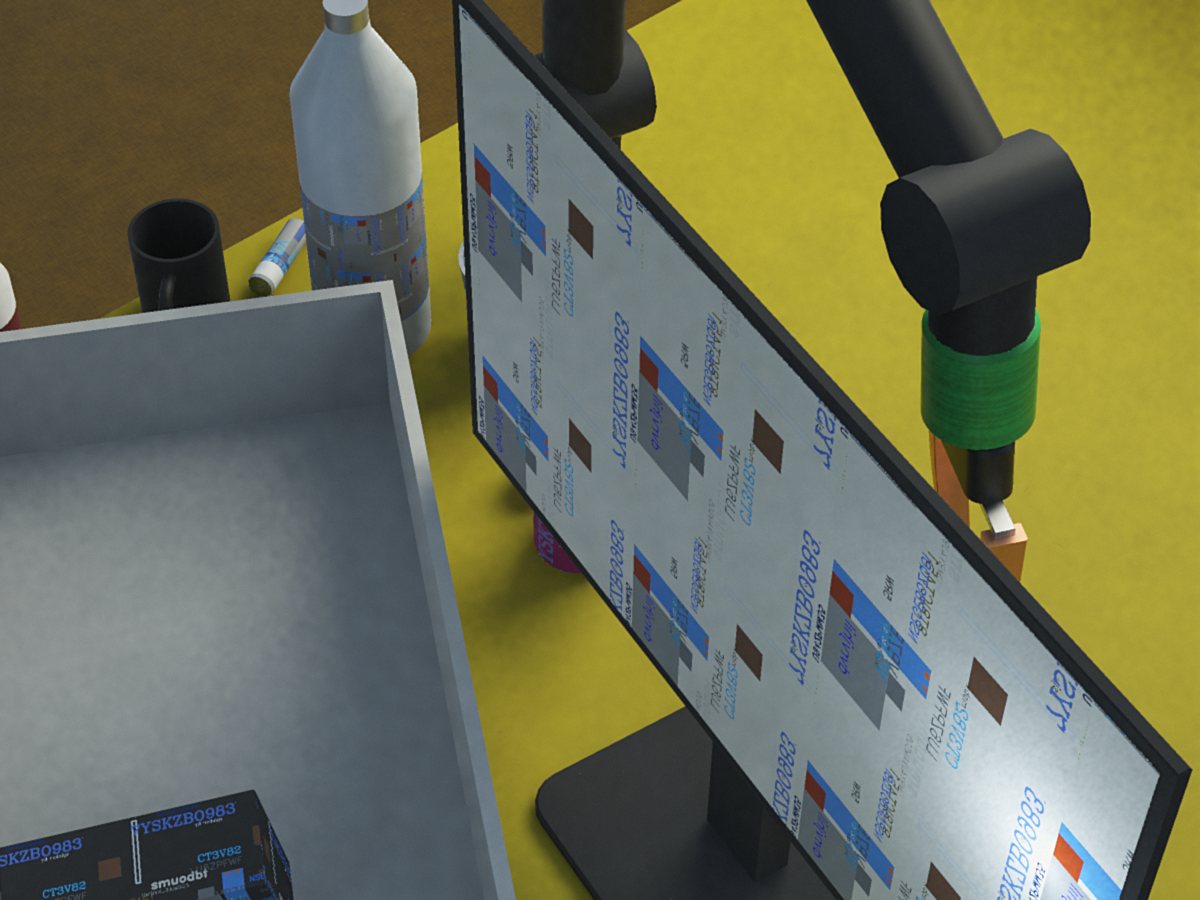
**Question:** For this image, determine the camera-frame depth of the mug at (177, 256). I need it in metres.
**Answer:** around 1.88 m

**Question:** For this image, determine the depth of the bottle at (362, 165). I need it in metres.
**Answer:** around 1.70 m

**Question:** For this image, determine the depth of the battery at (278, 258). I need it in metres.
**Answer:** around 1.90 m

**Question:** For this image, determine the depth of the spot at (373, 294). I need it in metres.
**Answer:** around 1.73 m

